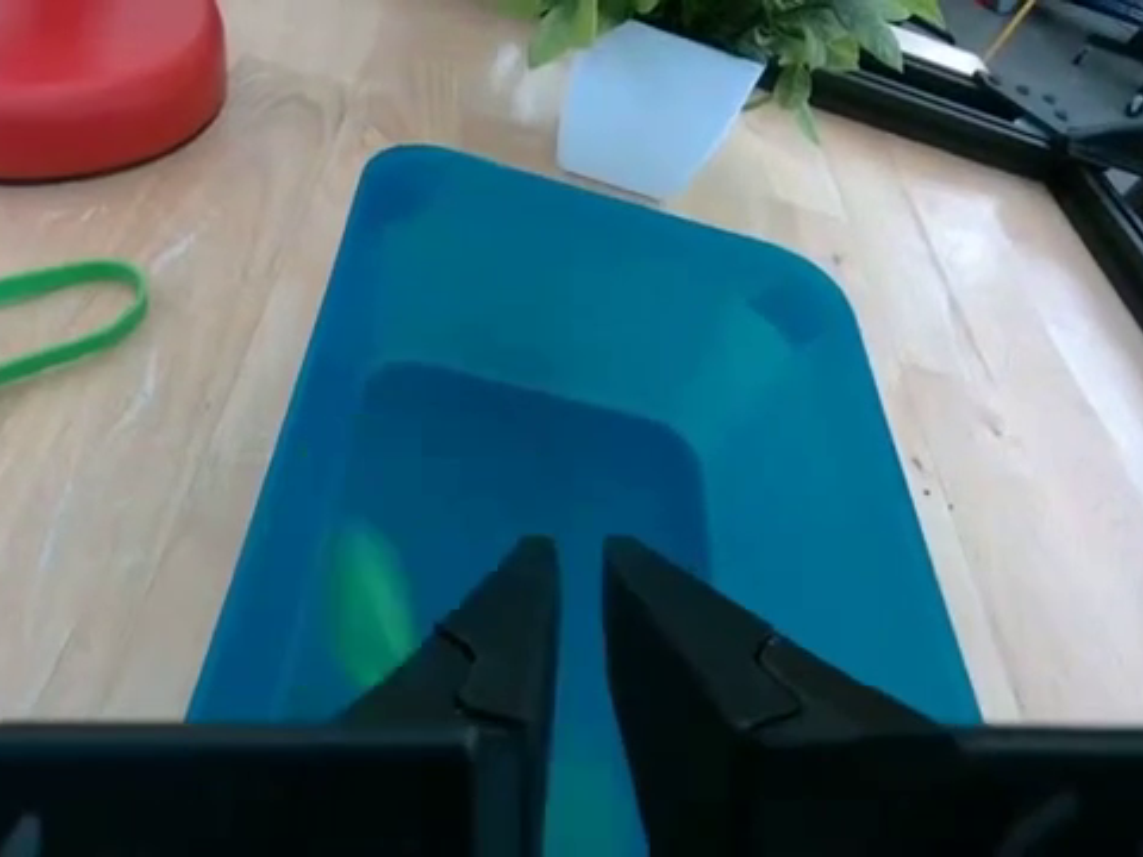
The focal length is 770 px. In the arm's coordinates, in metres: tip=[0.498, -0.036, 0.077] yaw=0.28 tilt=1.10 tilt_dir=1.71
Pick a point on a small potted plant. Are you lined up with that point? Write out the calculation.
Small potted plant: pixel (675, 55)
Spot straight below the gripper: (453, 758)
Gap right in the image: about 0.053 m
Gap up in the image: about 0.219 m
Image right, in the arm's axes = (cos(yaw), sin(yaw)) = (cos(0.28), sin(0.28)) = (0.961, 0.276)
Image up, in the arm's axes = (-sin(yaw), cos(yaw)) = (-0.276, 0.961)
Move = gap right * image right + gap up * image up = 0.053 * (0.961, 0.276) + 0.219 * (-0.276, 0.961) = (-0.010, 0.225) m
New position = tip + move = (0.498, -0.036) + (-0.010, 0.225) = (0.488, 0.189) m
Length of the move = sqrt((-0.010)^2 + 0.225^2) = 0.225 m
Lined up (within 0.02 m)? 0.225 >= 0.02, so no
